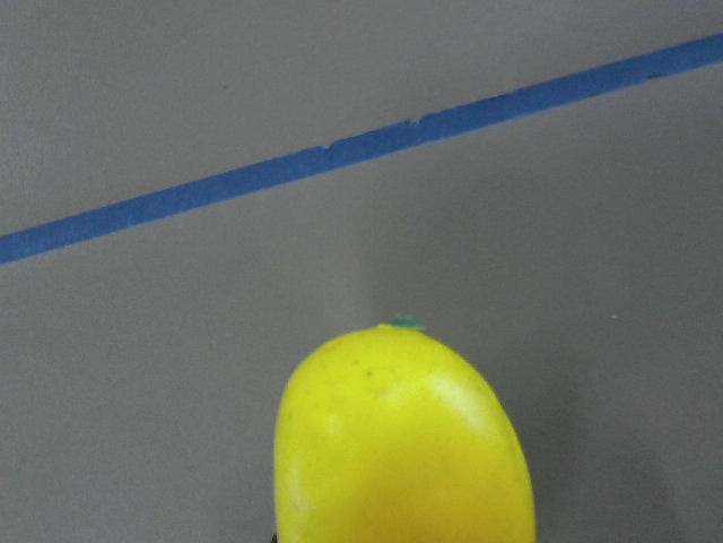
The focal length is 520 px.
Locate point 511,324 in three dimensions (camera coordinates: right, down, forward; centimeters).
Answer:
(5.4, 1.8, 19.1)

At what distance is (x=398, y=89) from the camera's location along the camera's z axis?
0.19 m

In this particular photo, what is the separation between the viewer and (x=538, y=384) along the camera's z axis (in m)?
0.19

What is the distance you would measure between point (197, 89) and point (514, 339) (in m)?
0.15

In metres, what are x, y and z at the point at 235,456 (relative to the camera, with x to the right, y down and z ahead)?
(-0.047, 0.068, 0.194)

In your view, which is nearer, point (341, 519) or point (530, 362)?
point (341, 519)

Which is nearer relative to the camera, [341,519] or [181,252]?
[341,519]

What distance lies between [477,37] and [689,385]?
14.7 centimetres

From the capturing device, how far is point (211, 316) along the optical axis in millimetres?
193

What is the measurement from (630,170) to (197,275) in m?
0.16

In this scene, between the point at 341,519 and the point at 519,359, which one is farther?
the point at 519,359

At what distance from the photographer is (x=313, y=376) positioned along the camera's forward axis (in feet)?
0.49

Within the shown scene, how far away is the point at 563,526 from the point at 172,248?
17.5 cm

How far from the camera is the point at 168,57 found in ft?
0.63

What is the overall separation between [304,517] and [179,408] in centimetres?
7.9

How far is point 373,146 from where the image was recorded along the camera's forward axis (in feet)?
0.63

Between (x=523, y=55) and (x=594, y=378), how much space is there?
11.9 cm

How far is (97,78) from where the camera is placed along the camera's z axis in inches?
7.53

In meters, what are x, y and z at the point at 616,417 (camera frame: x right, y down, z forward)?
(0.093, 0.052, 0.190)

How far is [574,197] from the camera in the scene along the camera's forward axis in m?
0.19

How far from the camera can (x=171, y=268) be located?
19.3cm
